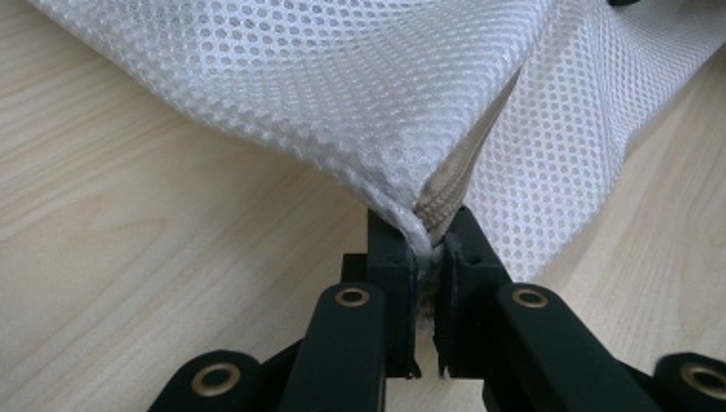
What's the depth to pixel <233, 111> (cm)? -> 10.9
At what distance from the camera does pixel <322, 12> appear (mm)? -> 144
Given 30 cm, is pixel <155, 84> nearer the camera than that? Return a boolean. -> True
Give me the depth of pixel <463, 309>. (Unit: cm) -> 7.8
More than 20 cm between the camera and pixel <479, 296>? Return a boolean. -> False
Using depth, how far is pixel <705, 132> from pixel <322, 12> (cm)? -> 20.8
